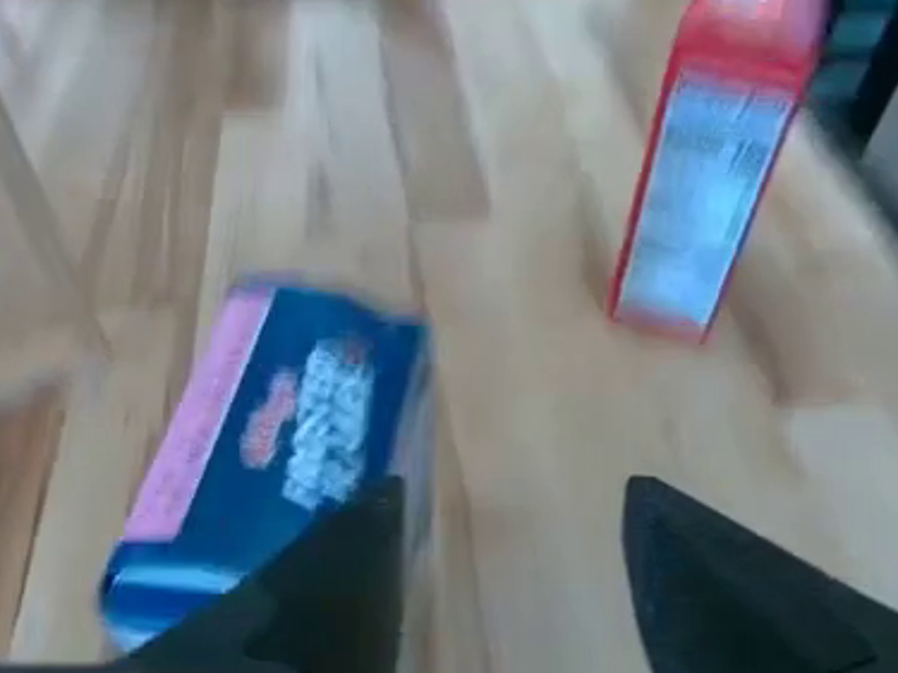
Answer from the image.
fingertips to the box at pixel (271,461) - 4 cm
